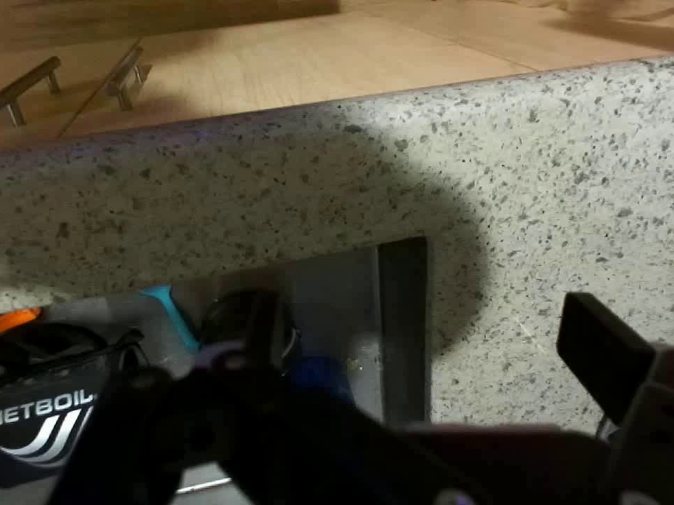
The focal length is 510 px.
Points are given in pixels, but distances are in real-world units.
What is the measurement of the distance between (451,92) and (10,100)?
1.187 feet

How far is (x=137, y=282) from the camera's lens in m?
0.319

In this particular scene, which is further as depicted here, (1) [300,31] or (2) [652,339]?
(1) [300,31]

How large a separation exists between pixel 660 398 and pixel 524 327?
1.085 feet

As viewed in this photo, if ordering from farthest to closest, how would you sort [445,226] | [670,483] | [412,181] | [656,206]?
[656,206] > [445,226] > [412,181] > [670,483]

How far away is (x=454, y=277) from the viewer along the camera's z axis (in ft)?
1.220

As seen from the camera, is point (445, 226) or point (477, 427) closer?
point (477, 427)

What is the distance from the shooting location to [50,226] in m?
0.290

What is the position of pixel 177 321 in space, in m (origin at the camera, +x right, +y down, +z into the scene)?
(-0.161, 0.070, 0.515)

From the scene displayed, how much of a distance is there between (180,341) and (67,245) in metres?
0.256

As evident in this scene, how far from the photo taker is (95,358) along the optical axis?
472 millimetres

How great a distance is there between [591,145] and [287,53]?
0.423 meters

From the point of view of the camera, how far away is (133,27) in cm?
101.9

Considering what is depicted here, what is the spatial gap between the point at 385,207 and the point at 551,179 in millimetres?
115

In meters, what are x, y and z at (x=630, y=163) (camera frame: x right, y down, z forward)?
(0.199, -0.060, 0.356)

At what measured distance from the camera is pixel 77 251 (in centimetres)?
30.1

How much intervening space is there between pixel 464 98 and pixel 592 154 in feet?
0.334

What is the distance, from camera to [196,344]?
52.7cm

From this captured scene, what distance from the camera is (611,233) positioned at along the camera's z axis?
0.383 m

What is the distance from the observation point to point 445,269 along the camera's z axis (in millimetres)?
367

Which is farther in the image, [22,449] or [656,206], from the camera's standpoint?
[22,449]

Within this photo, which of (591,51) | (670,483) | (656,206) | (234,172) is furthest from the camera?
(591,51)

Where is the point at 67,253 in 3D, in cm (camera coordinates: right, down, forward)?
(-15.9, 0.1, 30.0)
